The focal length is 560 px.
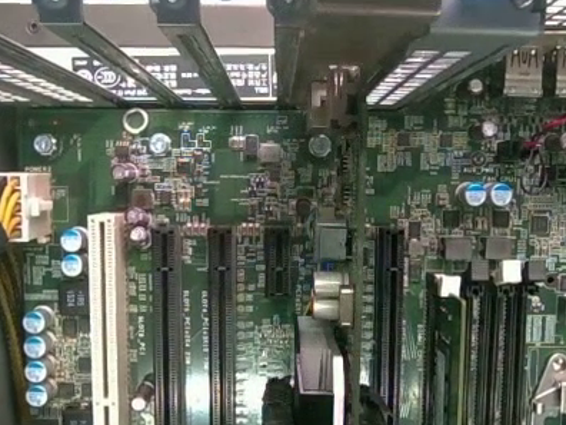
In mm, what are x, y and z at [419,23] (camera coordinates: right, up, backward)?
(24, 33, -99)

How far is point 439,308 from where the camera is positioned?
0.203 meters

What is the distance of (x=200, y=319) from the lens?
21.0cm

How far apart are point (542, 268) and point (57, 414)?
185 mm

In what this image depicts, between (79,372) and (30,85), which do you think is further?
(79,372)

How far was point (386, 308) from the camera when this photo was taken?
0.207 m

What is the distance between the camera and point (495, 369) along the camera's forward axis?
0.689 ft

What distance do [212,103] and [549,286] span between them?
0.143 meters

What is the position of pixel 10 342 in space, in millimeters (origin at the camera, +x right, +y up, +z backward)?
(-100, -48, -207)

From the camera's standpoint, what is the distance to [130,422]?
20.9cm

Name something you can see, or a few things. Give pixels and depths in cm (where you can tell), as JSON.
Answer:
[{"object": "green motherboard", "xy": [225, 178], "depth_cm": 20.7}, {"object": "gpu", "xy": [318, 374]}]

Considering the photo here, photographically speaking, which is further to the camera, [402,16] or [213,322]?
[213,322]

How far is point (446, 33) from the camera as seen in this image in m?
0.099

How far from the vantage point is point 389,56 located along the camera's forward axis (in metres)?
0.120

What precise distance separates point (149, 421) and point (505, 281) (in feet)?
0.458

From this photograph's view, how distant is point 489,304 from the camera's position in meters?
0.207

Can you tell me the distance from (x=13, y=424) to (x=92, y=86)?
134 millimetres

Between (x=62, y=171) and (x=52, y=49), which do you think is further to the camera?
(x=62, y=171)
